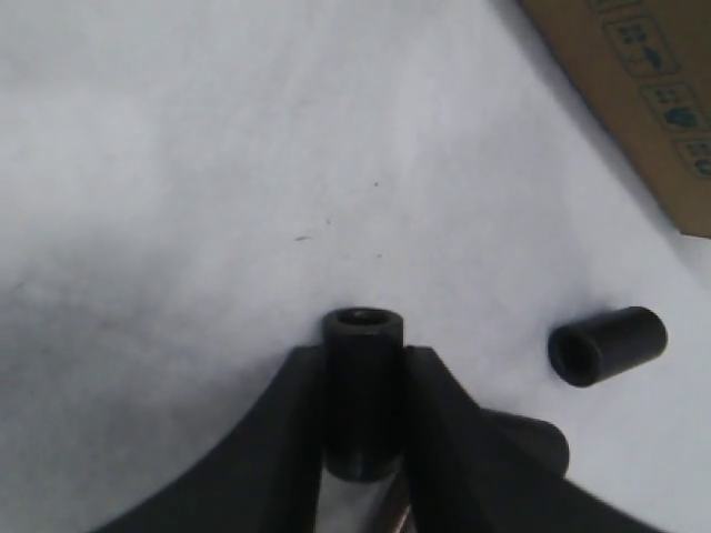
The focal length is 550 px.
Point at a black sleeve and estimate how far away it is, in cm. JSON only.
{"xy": [364, 395], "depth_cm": 10.8}
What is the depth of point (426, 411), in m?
0.090
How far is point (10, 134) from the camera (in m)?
0.090
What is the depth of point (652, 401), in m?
0.196
